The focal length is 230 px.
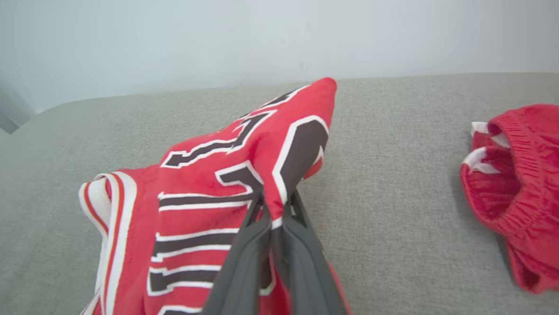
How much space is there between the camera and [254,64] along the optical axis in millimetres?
618

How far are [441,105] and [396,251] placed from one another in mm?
180

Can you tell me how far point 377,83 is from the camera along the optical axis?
0.312 metres

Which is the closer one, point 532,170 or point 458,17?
point 532,170

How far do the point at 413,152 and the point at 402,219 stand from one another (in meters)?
0.073

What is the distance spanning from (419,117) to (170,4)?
1.895 ft

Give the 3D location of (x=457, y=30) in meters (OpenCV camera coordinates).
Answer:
(0.366, -0.261, 0.466)

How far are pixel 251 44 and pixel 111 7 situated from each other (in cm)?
35.2

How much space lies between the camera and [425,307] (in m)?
0.148

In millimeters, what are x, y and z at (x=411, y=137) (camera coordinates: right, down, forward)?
(134, -20, 235)

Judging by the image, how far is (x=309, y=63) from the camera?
58.9 cm

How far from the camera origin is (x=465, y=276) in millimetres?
153

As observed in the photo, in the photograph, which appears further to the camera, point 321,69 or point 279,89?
point 321,69

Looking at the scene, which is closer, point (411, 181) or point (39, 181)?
point (411, 181)

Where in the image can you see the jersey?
[205,206]

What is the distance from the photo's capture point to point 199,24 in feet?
1.827

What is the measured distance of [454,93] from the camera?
0.882 feet

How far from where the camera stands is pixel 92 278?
0.214 metres
